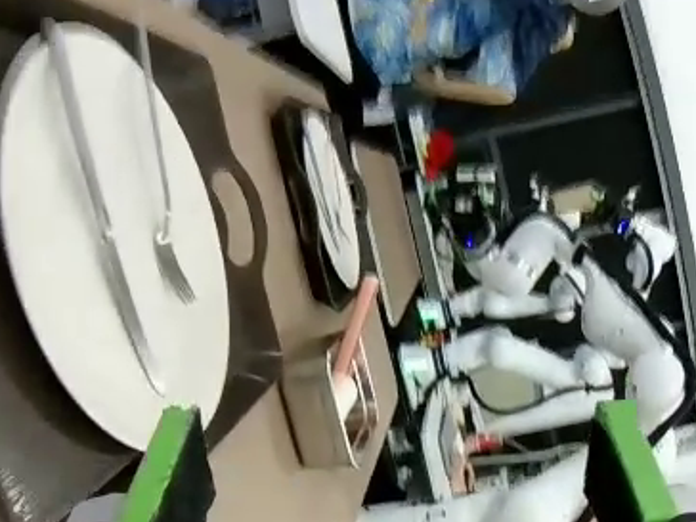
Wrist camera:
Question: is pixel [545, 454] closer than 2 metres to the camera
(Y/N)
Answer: N

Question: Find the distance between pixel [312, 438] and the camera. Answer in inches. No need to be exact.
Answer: 26 inches

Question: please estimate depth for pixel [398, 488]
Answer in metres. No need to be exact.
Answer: 2.31 metres

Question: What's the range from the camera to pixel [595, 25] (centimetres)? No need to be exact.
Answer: 428 centimetres

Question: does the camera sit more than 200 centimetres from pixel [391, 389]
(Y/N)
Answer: N

